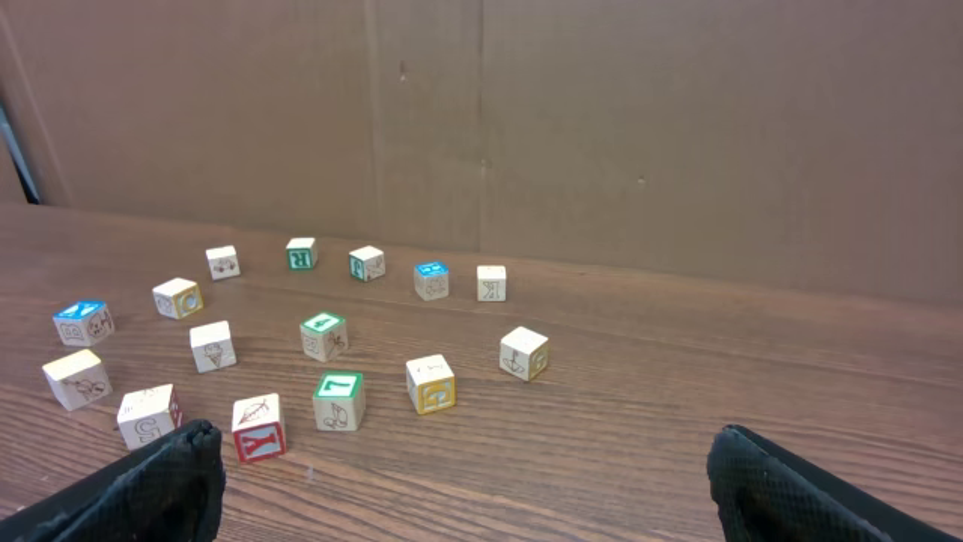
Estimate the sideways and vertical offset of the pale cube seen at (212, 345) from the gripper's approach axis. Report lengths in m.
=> 0.224 metres left, 0.157 metres down
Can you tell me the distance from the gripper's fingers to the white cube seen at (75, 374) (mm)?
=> ~411 millimetres
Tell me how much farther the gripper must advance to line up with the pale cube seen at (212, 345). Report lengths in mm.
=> ~272 millimetres
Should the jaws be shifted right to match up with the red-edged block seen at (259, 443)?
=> no
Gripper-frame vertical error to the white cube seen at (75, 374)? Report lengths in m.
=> 0.154 metres down
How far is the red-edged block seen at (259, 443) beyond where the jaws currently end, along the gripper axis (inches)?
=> ~6.8 inches
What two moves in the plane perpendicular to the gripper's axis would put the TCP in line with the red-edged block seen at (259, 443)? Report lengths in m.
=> 0.145 metres left, 0.168 metres down
